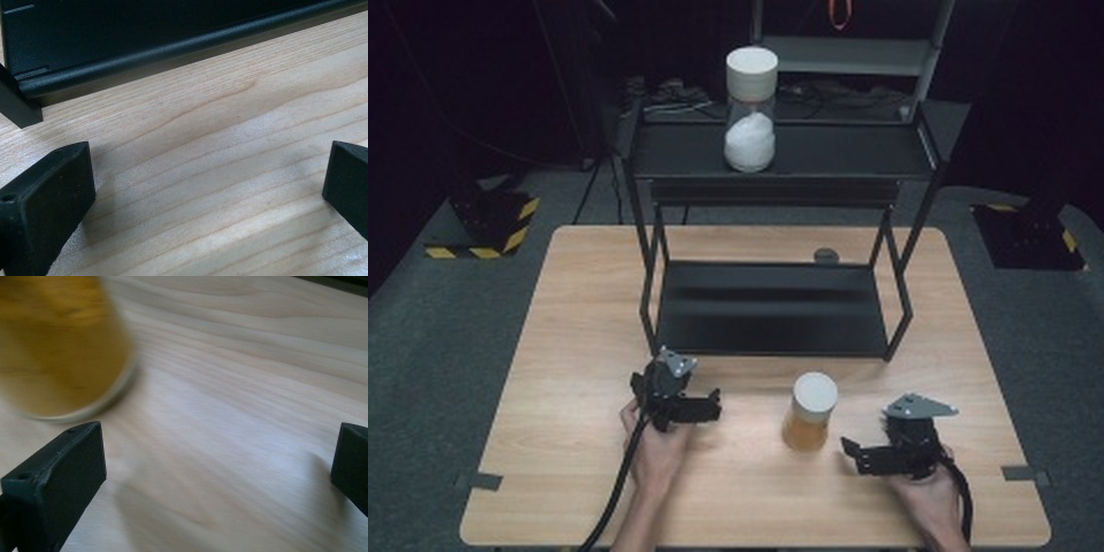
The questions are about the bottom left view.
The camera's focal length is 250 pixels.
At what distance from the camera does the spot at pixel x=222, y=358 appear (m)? 0.126 meters
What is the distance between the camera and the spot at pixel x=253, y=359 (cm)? 12.3 centimeters
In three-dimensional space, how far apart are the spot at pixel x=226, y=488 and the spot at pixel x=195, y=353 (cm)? 7.0 centimeters
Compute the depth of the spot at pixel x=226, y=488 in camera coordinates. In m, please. 0.097 meters
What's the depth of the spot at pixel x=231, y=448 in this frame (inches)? 4.1 inches
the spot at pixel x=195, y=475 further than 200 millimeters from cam no
